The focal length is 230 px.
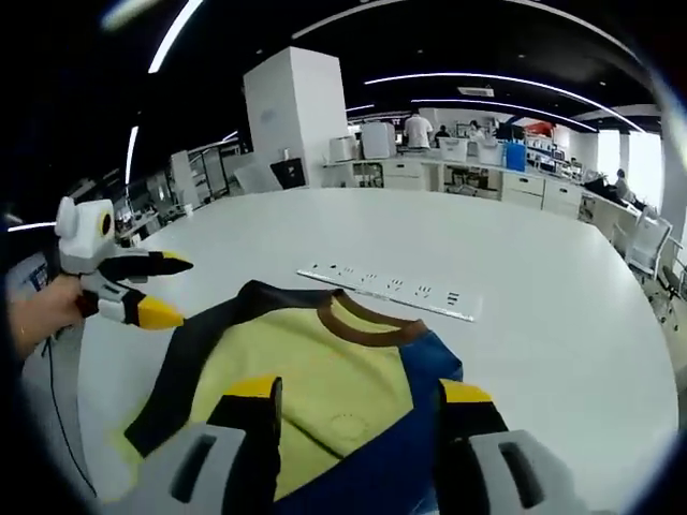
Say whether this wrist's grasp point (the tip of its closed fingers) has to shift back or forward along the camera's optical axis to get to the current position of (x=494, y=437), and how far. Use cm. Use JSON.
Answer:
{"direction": "back", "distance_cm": 8.0}

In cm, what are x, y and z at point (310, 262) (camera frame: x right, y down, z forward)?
(-8.1, -2.5, 41.4)

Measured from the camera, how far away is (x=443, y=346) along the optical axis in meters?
0.219

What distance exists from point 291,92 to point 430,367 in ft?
9.548

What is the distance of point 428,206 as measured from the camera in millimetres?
623

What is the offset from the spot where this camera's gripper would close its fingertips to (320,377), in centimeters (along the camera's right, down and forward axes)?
(-4.5, 4.5, 7.9)

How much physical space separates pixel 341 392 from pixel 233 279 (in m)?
0.327

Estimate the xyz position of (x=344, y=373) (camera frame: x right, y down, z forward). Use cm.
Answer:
(-1.0, 9.7, 20.7)

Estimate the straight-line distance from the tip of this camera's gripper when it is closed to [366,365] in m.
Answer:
0.090

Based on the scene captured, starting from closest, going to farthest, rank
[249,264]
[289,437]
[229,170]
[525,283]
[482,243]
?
[289,437] → [525,283] → [482,243] → [249,264] → [229,170]

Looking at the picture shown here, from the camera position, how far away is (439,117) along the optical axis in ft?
15.368

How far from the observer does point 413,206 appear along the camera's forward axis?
63.5 cm

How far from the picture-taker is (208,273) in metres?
0.446

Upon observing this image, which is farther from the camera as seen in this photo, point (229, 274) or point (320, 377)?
point (229, 274)

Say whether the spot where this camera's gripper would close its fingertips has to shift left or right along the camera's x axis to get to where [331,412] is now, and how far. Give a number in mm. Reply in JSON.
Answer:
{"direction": "left", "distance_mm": 31}

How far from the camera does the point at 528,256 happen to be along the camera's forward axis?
0.340 m

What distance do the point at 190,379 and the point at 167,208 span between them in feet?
21.326

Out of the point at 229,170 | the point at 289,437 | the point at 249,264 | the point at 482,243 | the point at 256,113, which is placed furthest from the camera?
the point at 229,170

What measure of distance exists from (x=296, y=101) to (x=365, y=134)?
0.971 meters

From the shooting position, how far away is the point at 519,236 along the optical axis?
0.412m

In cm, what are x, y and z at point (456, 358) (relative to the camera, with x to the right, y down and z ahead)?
(10.4, 8.5, 20.2)

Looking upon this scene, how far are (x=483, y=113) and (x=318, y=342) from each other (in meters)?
6.595

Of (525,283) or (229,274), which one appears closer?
(525,283)

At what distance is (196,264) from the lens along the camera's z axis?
502mm

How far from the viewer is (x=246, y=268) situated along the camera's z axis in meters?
0.431

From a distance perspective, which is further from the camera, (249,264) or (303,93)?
(303,93)

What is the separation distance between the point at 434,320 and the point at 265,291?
247 mm
